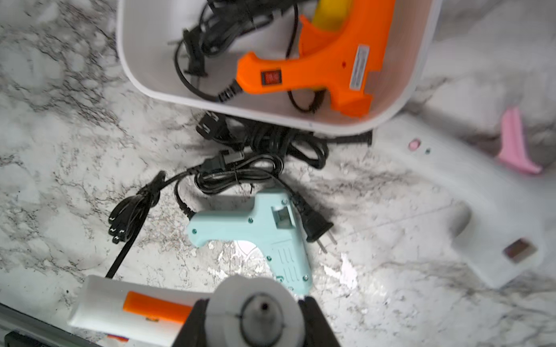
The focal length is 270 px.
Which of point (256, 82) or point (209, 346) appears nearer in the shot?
point (209, 346)

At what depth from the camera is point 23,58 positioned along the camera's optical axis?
1.051 feet

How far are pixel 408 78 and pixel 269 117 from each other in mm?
98

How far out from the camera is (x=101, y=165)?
0.32m

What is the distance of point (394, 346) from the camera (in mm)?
269

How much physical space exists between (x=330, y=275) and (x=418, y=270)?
77 mm

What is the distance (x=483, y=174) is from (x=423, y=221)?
0.06m

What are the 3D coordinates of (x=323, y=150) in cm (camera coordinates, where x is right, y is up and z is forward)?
(4.0, 2.0, 25.0)

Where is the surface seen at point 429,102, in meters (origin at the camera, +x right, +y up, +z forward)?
(0.123, 0.055, 0.231)

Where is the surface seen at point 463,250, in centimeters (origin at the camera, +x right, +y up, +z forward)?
(14.5, -5.6, 22.9)

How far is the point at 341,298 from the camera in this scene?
274 millimetres

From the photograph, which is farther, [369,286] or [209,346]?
[369,286]

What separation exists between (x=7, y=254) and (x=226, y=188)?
394mm

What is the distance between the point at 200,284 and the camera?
1.013ft

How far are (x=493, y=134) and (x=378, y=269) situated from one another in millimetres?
140

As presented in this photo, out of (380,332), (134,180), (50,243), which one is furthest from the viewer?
(50,243)

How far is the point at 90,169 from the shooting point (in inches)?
12.66

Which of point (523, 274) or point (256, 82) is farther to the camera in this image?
point (523, 274)

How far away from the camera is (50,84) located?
31.7cm

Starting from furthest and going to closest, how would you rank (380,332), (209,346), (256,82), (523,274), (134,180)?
(134,180) > (380,332) > (523,274) > (256,82) > (209,346)

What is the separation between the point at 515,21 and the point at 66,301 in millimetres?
574

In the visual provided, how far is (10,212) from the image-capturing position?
367mm

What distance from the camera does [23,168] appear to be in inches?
13.71
